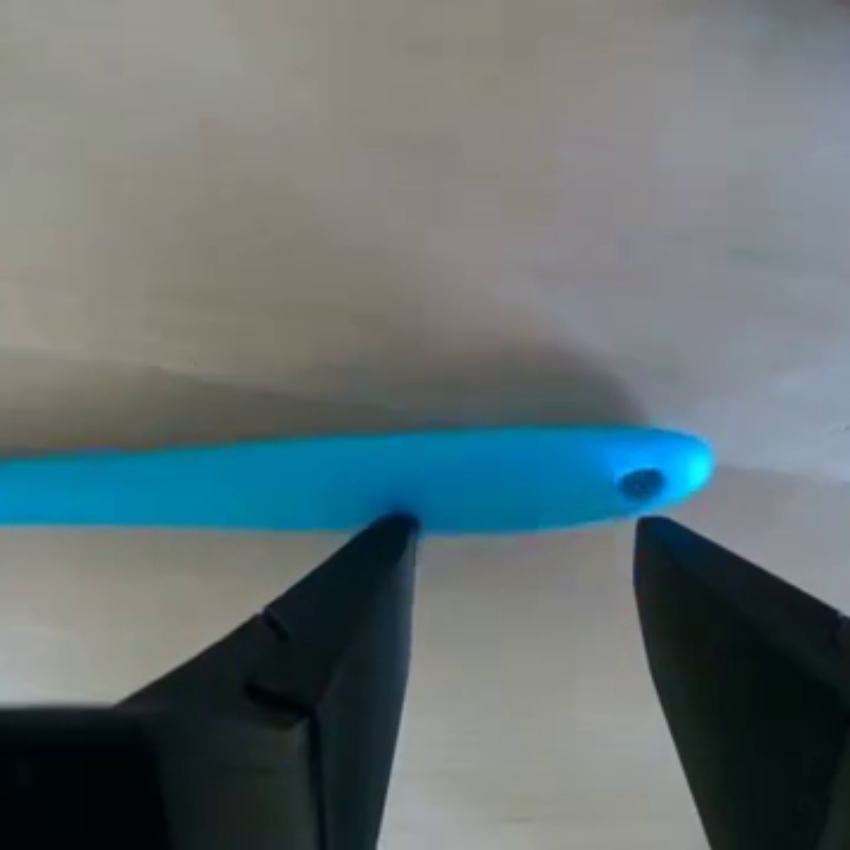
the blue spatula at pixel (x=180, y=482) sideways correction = Left 5 cm.
